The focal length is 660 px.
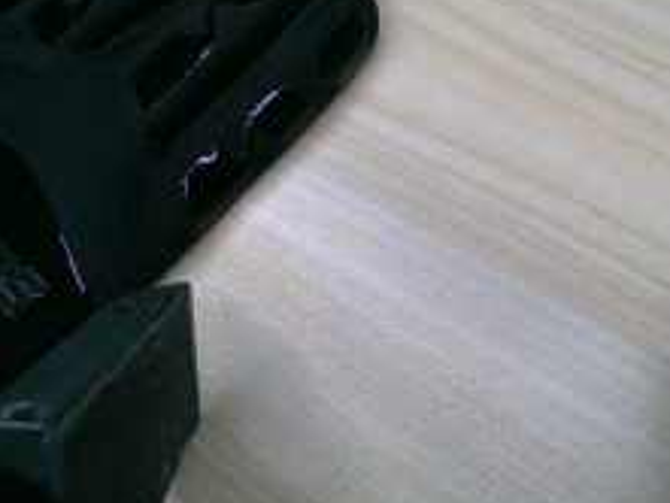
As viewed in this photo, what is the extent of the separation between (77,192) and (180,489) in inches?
2.19

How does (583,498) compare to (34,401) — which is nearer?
(34,401)

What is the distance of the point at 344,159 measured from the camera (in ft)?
0.426

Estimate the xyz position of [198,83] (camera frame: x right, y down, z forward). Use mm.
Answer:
(-27, -33, 134)

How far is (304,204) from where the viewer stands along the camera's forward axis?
12.5cm

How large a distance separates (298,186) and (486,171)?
36 millimetres

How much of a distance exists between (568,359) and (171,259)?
71 millimetres

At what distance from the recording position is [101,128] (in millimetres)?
127

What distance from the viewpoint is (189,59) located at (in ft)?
0.444

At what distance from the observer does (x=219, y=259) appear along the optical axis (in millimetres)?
121

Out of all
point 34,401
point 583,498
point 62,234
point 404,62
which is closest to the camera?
point 34,401

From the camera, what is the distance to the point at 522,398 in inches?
4.04

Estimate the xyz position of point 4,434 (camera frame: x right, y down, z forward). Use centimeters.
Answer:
(-2.9, 1.6, 6.1)

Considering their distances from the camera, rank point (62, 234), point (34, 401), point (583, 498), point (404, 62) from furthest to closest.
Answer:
point (404, 62) → point (62, 234) → point (583, 498) → point (34, 401)

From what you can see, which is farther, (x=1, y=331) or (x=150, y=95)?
(x=150, y=95)

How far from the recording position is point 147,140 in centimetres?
12.7

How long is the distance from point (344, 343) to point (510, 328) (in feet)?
0.092

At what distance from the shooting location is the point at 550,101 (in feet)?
0.439

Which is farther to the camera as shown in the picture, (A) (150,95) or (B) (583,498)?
(A) (150,95)

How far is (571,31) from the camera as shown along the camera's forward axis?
14.3cm

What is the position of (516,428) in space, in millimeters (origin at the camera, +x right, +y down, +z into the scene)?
(29, 28, 100)

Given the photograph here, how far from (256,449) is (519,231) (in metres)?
0.060

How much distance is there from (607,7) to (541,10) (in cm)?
1.5
